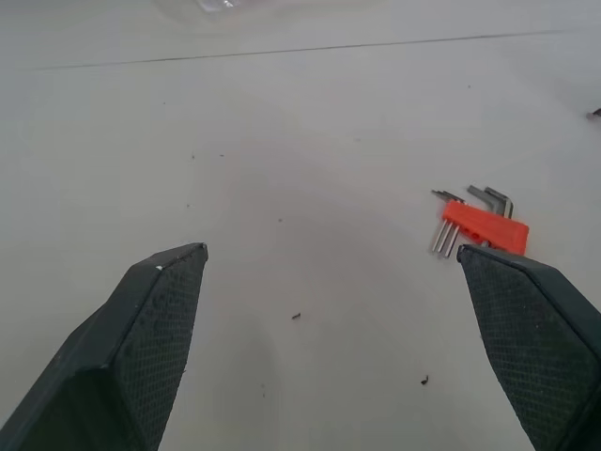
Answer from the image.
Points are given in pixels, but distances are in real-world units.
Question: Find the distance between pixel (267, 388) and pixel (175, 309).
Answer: 6.1 centimetres

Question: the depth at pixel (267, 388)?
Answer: 12.5 centimetres

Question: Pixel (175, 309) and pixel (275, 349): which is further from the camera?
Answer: Pixel (275, 349)

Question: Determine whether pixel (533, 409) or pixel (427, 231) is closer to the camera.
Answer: Pixel (533, 409)

